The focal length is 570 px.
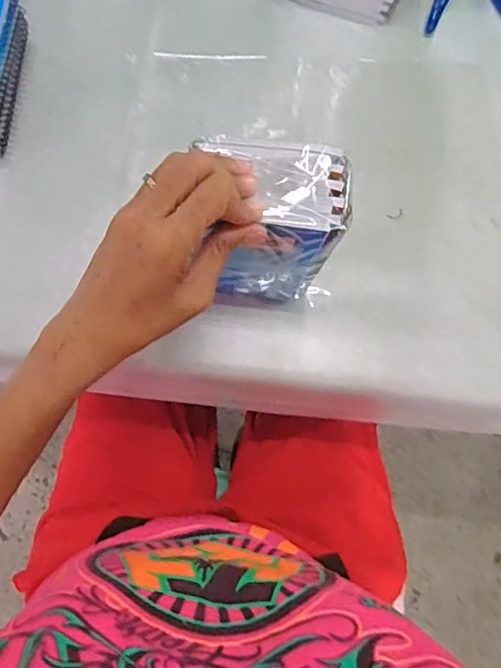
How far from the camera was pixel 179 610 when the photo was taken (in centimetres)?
30.1

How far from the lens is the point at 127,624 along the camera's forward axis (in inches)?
11.06

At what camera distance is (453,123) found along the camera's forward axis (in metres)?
0.511

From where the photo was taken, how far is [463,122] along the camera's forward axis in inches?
20.15

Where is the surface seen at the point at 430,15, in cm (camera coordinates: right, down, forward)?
(16.3, -29.3, 52.2)

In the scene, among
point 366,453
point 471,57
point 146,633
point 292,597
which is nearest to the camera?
point 146,633

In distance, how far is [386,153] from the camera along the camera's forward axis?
1.644 feet

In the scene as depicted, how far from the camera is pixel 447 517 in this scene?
122.7 centimetres

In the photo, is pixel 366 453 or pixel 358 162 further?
pixel 366 453

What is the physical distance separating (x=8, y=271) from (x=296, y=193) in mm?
244

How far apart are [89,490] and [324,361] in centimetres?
31.7

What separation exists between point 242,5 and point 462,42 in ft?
0.668

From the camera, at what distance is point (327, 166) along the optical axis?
0.342m

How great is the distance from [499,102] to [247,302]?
0.292m

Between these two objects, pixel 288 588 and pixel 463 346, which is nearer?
pixel 288 588

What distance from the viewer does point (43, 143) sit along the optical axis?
0.449 m

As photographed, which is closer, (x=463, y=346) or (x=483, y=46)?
(x=463, y=346)

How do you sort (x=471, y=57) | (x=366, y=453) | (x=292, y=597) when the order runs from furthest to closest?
1. (x=366, y=453)
2. (x=471, y=57)
3. (x=292, y=597)

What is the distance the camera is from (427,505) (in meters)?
1.229

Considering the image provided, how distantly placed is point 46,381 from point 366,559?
37.0 cm

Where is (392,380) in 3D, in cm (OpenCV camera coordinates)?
(10.7, 3.3, 46.1)

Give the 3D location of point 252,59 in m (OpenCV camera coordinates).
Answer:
(0.001, -0.248, 0.496)

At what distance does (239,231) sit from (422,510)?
41.23 inches
